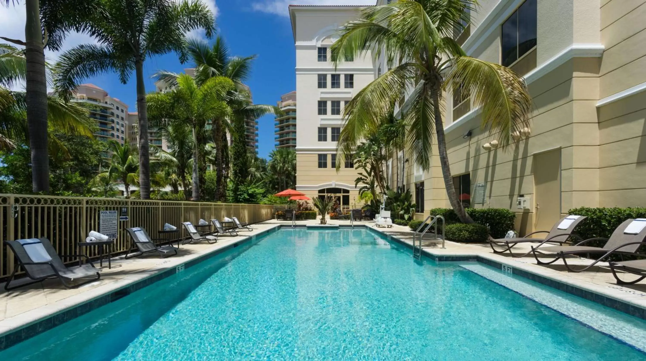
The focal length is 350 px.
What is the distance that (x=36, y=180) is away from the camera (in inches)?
279

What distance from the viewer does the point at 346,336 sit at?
3.85 m

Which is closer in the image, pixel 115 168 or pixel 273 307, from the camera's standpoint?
pixel 273 307

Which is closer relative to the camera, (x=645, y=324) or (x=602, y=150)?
(x=645, y=324)

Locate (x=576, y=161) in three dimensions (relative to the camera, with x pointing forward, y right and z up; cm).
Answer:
(796, 583, 45)

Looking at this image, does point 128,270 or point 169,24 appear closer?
point 128,270

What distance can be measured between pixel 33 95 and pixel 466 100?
14.0 meters

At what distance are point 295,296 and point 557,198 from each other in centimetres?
729

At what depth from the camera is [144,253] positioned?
8219 mm

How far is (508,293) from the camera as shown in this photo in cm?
548

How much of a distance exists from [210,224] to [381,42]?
27.3 feet

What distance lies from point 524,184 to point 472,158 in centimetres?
370

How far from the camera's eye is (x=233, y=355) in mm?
3377

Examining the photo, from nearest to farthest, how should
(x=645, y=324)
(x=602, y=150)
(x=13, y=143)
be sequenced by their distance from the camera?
(x=645, y=324), (x=602, y=150), (x=13, y=143)

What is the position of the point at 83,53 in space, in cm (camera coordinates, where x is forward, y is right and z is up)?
(1173, -811, 429)

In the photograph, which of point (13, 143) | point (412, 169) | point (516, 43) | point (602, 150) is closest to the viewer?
point (602, 150)

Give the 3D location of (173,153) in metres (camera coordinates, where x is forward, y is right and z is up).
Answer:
(28.89, -12.47, 2.24)

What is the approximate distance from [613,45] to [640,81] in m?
1.32

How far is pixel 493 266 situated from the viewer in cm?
716

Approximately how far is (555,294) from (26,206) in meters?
8.21

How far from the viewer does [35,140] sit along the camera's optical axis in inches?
282

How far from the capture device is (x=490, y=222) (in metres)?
10.9

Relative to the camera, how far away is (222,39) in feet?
65.6
